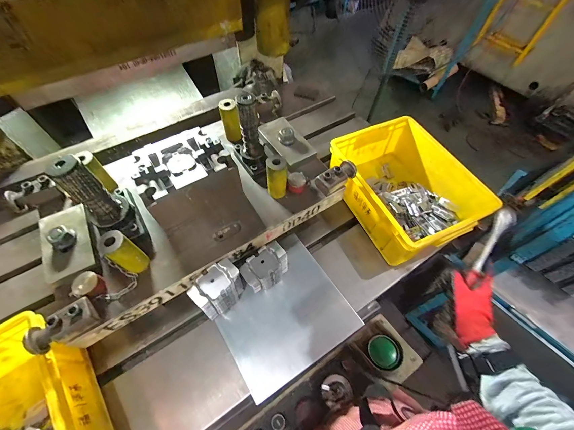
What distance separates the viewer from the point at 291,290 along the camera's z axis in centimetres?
58.7

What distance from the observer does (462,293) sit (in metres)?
0.452

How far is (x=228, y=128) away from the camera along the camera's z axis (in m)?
0.632

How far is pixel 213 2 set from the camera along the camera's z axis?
253mm

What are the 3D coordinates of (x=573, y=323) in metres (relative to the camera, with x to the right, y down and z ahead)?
(0.926, 0.352, 0.834)

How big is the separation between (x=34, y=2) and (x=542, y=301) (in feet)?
4.319

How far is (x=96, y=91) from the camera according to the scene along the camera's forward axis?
104.0 centimetres

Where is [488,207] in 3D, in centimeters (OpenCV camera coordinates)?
(48.9, -1.9, 62.8)

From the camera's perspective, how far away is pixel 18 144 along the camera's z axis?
686mm

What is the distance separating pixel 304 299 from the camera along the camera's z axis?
1.896 feet

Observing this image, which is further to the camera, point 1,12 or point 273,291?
point 273,291

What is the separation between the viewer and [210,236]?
53.4 cm

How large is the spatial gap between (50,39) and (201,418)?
59.4 centimetres

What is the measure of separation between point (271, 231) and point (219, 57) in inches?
33.19

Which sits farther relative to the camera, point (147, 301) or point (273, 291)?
point (273, 291)

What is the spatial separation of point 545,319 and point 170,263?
114.3 centimetres

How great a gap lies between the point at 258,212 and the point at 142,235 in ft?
0.757

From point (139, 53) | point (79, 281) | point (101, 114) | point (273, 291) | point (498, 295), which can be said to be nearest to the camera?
point (139, 53)

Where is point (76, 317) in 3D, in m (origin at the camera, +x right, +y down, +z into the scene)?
(-0.330, 0.161, 0.404)

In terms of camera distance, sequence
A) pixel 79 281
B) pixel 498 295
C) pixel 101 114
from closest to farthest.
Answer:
pixel 79 281 < pixel 498 295 < pixel 101 114

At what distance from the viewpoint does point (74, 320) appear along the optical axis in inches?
15.89

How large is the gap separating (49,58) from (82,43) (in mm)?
29
